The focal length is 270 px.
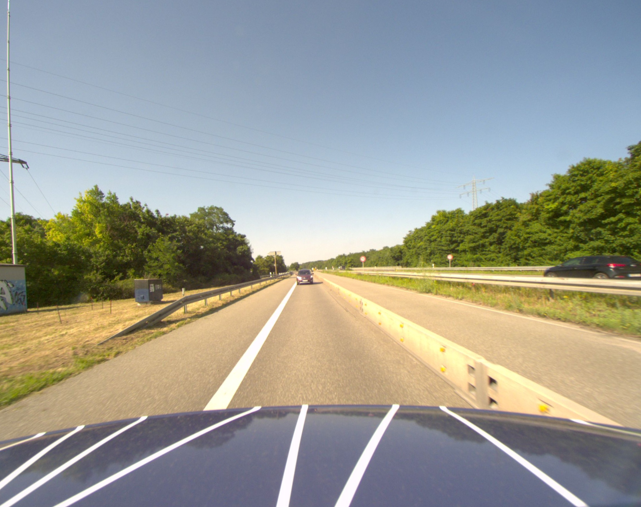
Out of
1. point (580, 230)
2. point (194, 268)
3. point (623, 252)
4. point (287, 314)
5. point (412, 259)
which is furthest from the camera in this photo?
point (412, 259)

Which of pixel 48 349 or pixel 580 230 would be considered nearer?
pixel 48 349

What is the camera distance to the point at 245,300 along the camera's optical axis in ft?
48.2

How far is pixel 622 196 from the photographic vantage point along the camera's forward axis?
22.7 m

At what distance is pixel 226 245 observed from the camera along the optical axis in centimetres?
3997

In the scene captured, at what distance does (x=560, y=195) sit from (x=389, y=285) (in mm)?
18752

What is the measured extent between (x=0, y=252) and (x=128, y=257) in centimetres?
860

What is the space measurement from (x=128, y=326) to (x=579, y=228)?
33457mm

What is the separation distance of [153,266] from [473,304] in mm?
29593

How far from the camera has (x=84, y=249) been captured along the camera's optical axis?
2255 cm

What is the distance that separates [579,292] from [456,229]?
38.9m

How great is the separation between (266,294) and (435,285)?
10.5m

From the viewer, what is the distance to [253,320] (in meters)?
8.86

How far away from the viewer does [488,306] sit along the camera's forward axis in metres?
9.89

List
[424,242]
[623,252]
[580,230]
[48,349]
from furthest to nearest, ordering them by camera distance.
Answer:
[424,242]
[580,230]
[623,252]
[48,349]

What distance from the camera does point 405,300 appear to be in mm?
12928

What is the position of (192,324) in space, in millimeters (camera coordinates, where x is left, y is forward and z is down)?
(4111, 8177, 2274)

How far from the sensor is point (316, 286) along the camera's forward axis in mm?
24160

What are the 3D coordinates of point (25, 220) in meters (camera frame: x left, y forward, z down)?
(35.13, 30.15, -3.87)

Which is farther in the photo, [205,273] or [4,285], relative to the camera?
[205,273]

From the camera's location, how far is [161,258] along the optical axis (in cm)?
2595

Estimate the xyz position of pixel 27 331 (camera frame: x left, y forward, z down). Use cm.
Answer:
(1009, 848, 266)

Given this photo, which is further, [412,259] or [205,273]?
[412,259]
